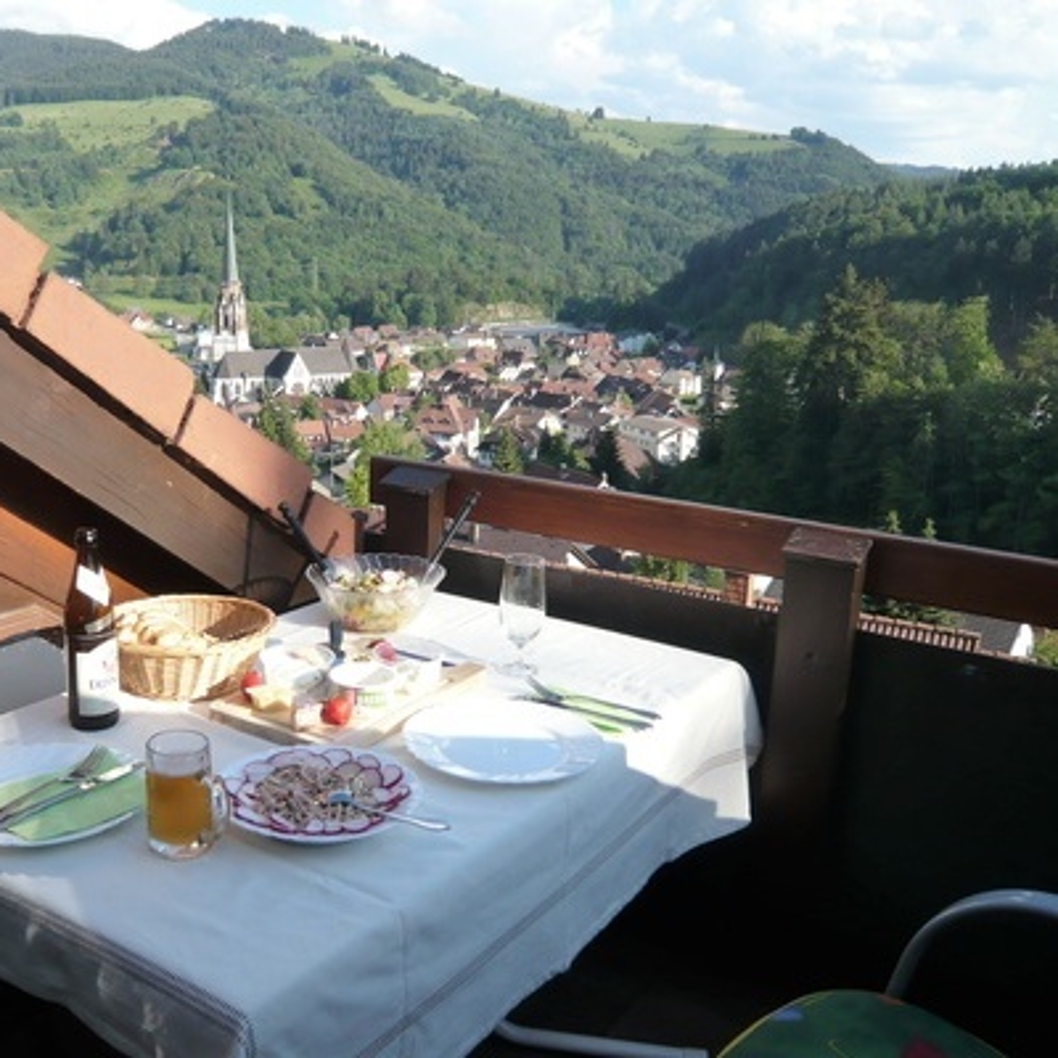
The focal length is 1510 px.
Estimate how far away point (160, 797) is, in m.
1.646
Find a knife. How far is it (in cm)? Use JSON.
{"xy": [64, 794], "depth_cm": 173.6}
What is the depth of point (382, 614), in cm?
231.9
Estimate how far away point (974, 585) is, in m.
2.240
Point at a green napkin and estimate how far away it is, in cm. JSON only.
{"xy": [70, 808], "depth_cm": 170.9}
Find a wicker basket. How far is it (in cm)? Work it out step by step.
Position in the image: (202, 649)
Edges: (122, 662), (271, 625)
Size in the image = √((271 − 122)² + (662 − 625)²) = 154 px
Actual size ≈ 20.9 cm
Distance = focal length × actual size / size in the image = 1510 × 20.9 / 154 = 204.9 cm
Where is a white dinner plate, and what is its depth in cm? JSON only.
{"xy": [1, 771], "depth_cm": 180.1}
